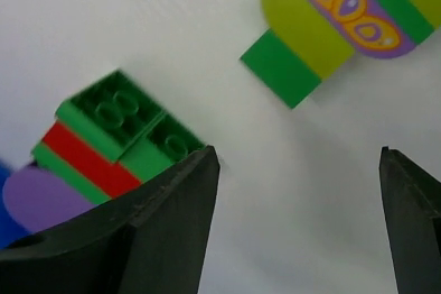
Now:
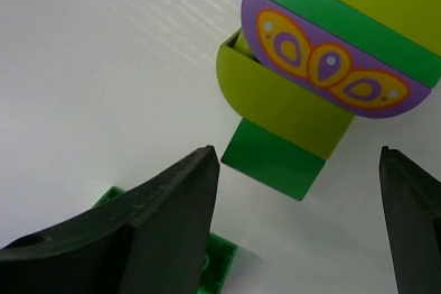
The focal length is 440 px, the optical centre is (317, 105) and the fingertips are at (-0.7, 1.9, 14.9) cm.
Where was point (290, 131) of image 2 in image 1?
[302, 48]
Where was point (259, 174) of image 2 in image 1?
[265, 75]
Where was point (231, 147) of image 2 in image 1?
[252, 48]
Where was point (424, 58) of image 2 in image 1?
[418, 21]
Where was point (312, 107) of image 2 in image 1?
[326, 34]
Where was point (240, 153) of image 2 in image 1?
[257, 54]
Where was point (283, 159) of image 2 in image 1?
[289, 70]
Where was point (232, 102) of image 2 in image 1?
[265, 13]
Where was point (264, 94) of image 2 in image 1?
[292, 14]
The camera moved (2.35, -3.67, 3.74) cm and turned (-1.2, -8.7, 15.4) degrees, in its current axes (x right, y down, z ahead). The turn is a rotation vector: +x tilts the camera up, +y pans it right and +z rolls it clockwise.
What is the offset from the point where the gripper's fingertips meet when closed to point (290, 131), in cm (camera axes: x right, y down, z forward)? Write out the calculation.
Same point in image 1: (302, 48)
Lens distortion: small
Without the rotation = (302, 48) rotated by (1.2, 8.7, -15.4) degrees = (352, 36)
Disparity in y = 36 - 131 = -95 px
Pixels from centre = 36 - 105 = -69 px
Depth = (focal length * move down - pixels from centre * move ahead) / disparity = (440 * (-3.67) - (-69) * 3.74) / (-95) = (-1614.8 - (-258.06)) / (-95) = -1356.74 / (-95) = 14.3 cm
Right of the camera = (x - centre x) * depth / focal length = (290 - 317) * 14.3 / 440 = -0.9 cm
Down from the camera = (y - centre y) * depth / focal length = (131 - 105) * 14.3 / 440 = 0.8 cm
From the fingertips = (right, down, depth) - fingertips = (-0.9, 0.8, 14.3) - (-0.7, 1.9, 14.9) = (-0.2, -1.1, -0.6) cm
Between the fingers? maybe
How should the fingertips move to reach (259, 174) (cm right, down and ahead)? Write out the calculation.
Same point in image 1: (265, 75)
Lens distortion: small
Without the rotation = (265, 75) rotated by (1.2, 8.7, -15.4) degrees = (324, 72)
Disparity in y = 72 - 174 = -102 px
Pixels from centre = 72 - 105 = -33 px
Depth = (focal length * move down - pixels from centre * move ahead) / disparity = (440 * (-3.67) - (-33) * 3.74) / (-102) = (-1614.8 - (-123.42)) / (-102) = -1491.38 / (-102) = 14.6 cm
Right of the camera = (x - centre x) * depth / focal length = (259 - 317) * 14.6 / 440 = -1.9 cm
Down from the camera = (y - centre y) * depth / focal length = (174 - 105) * 14.6 / 440 = 2.3 cm
From the fingertips = (right, down, depth) - fingertips = (-1.9, 2.3, 14.6) - (-0.7, 1.9, 14.9) = (-1.2, 0.4, -0.3) cm
Between the fingers? yes
